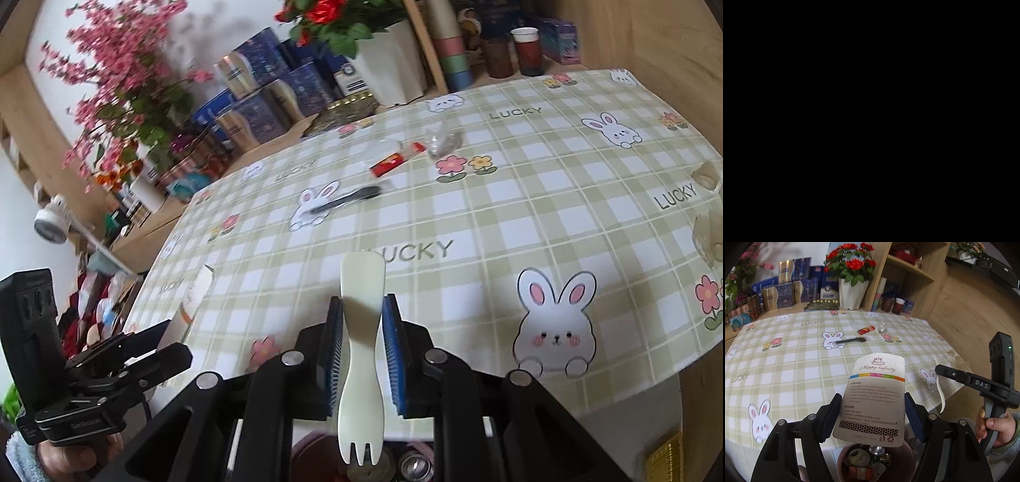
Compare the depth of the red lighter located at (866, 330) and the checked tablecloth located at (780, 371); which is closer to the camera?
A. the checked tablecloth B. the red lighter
A. the checked tablecloth

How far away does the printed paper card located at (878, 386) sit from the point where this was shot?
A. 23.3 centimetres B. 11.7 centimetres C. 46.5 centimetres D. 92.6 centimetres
B. 11.7 centimetres

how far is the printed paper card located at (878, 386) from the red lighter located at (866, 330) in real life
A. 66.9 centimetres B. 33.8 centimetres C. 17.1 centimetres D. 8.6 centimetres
B. 33.8 centimetres

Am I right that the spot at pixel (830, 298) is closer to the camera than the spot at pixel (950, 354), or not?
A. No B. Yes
A. No

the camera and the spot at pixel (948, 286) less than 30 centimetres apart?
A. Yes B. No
B. No

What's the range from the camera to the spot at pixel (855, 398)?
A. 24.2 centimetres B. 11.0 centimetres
B. 11.0 centimetres

